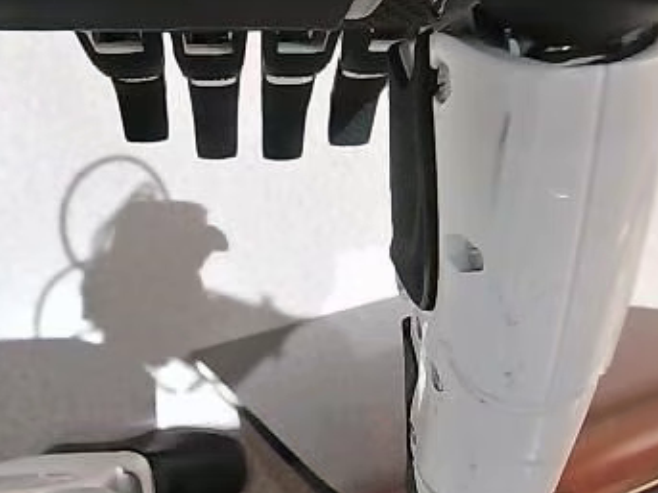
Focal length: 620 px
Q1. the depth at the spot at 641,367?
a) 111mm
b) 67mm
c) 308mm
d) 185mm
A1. c

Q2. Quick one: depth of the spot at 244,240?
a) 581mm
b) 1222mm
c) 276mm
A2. a

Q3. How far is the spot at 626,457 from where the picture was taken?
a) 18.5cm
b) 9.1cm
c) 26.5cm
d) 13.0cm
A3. c

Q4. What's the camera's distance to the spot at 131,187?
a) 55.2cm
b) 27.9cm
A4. a

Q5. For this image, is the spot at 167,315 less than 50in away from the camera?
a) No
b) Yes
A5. b

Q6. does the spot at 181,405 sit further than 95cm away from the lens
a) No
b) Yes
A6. a

